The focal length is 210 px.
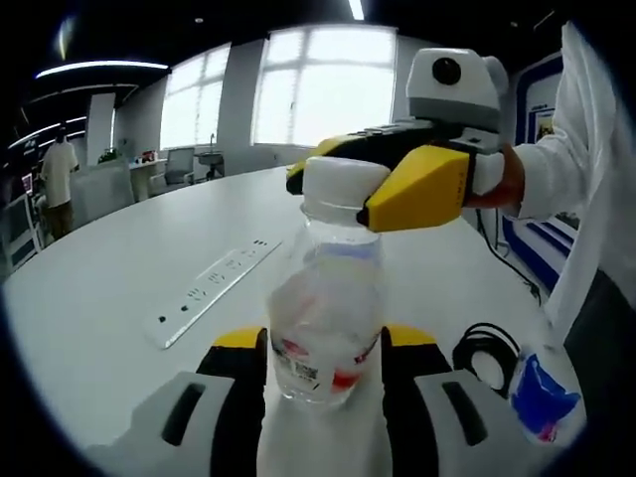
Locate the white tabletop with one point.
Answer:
(119,288)

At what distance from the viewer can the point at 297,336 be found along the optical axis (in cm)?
7.9

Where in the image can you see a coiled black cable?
(484,350)

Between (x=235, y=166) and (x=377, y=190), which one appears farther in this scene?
(x=235, y=166)

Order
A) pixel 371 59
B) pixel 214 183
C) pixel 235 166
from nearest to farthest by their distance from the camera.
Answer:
pixel 214 183 < pixel 371 59 < pixel 235 166

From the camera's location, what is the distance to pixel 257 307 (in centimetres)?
23.1

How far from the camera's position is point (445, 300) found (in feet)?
0.901

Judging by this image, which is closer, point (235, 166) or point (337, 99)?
point (337, 99)

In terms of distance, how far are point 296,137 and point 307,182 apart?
2575mm

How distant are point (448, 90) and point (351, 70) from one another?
2.538m

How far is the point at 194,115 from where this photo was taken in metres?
2.590

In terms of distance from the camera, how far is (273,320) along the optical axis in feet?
0.283

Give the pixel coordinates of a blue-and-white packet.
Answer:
[542,397]

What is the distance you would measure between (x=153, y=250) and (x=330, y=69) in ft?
8.541

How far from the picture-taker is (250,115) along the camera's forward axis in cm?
234.2

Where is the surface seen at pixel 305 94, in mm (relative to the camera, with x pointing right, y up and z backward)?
(-229, 1701, -2105)

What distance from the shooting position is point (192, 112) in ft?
8.455

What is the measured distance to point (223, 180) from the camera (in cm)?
91.3

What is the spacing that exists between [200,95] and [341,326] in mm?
3930

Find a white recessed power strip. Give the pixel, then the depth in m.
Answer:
(213, 288), 0.246 m

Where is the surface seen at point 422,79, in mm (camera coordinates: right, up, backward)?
(74, 118, -113)
